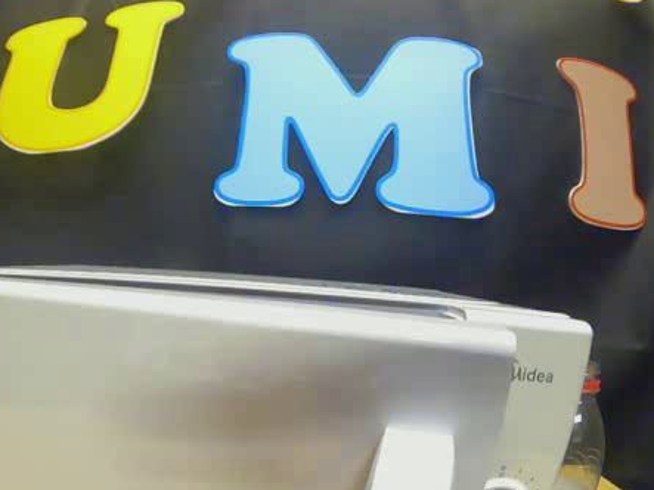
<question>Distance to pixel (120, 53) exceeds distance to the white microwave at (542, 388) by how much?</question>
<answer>416 mm.</answer>
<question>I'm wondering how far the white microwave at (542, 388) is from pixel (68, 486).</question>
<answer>213 mm.</answer>
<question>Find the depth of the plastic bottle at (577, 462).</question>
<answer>232 mm.</answer>
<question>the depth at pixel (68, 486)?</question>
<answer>140 mm.</answer>
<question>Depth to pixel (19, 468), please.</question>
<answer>146 mm.</answer>
